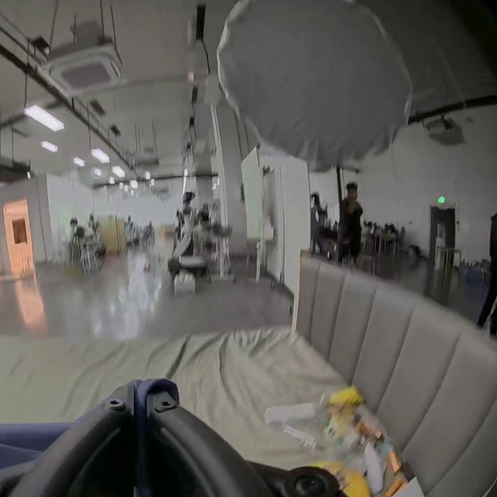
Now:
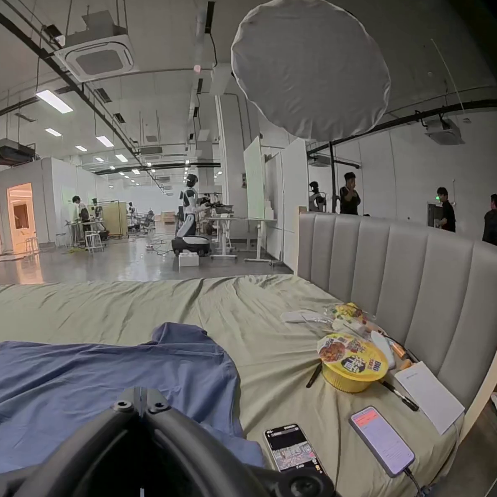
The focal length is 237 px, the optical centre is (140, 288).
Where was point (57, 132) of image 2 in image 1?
[54, 145]
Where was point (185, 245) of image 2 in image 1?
[181, 267]
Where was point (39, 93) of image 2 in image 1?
[28, 110]
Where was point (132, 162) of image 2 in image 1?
[129, 175]
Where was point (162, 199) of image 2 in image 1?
[162, 209]
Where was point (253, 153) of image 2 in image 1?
[251, 166]
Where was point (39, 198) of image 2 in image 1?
[35, 215]
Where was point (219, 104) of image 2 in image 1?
[214, 113]
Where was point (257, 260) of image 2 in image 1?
[257, 281]
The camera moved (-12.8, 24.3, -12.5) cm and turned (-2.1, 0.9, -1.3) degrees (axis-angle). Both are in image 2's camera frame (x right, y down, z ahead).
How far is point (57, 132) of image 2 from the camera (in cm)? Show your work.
Match in image 1: (54, 145)
Lens distortion: too large to triangulate
Estimated depth ≈ 632.1 cm
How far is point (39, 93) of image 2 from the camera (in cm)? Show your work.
Match in image 1: (28, 110)
Lens distortion: too large to triangulate
Estimated depth ≈ 314.6 cm
